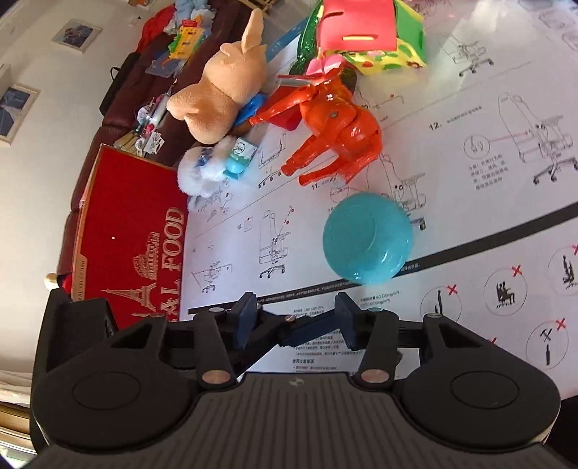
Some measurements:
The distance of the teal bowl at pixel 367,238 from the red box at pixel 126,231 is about 38.9 cm.
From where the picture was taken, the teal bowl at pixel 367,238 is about 18.0 cm away.
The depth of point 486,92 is 15.7 cm.
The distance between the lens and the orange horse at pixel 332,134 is 19.4 cm.
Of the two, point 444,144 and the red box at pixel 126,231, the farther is the red box at pixel 126,231.
